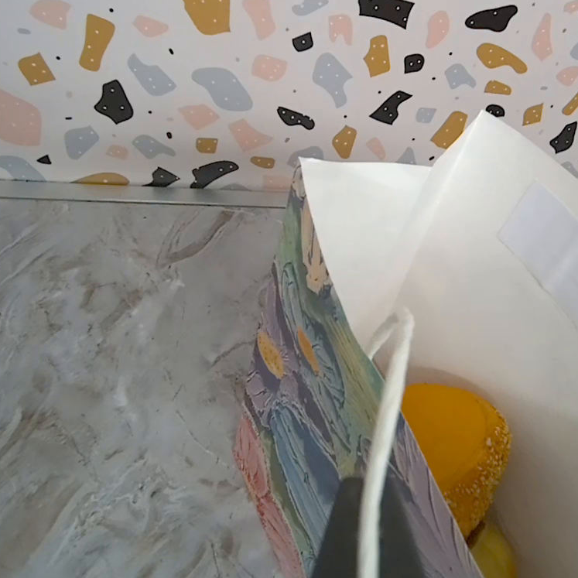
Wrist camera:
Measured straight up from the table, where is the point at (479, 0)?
Approx. 8.5 in

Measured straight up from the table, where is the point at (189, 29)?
Approx. 6.1 in

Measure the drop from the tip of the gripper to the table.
Approx. 11.7 in

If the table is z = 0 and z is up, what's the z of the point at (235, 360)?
Approx. 0.0 in

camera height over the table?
Approx. 15.6 in

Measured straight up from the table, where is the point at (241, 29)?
Approx. 6.3 in

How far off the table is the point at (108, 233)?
Approx. 0.0 in

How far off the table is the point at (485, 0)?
Approx. 8.6 in

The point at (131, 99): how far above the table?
Approx. 3.3 in

